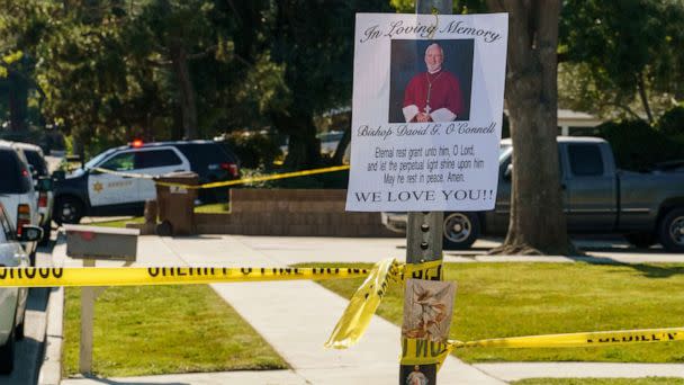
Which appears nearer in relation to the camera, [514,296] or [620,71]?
[514,296]

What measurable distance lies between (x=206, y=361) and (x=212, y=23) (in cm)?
2193

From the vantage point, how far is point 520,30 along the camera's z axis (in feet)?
64.7

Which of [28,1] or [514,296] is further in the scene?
[28,1]

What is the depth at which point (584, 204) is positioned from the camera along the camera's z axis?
2211cm

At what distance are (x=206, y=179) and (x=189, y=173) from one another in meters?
5.66

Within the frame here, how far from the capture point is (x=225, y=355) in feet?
37.3

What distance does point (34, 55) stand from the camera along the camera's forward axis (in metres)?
36.4

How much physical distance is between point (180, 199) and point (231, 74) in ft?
33.6

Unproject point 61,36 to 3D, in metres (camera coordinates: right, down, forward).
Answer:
(-6.67, -3.70, 32.56)

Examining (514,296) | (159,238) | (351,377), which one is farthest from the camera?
(159,238)

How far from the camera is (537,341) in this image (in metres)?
7.96

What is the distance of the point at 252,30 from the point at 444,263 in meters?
15.2

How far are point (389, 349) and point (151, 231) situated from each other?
13.6 m

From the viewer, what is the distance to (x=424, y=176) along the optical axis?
654cm

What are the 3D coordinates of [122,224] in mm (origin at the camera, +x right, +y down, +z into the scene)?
(-4428, 645, 27594)

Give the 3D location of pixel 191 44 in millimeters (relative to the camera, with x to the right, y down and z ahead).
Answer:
(-3561, -3508, 32500)

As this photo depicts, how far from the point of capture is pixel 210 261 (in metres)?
19.5

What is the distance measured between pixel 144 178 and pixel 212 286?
46.1 ft

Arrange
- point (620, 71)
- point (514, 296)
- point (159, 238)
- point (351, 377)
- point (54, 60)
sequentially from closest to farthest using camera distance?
point (351, 377)
point (514, 296)
point (159, 238)
point (620, 71)
point (54, 60)

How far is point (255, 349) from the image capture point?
1159 centimetres

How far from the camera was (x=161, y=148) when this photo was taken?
30781 millimetres

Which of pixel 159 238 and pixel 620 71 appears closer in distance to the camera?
pixel 159 238
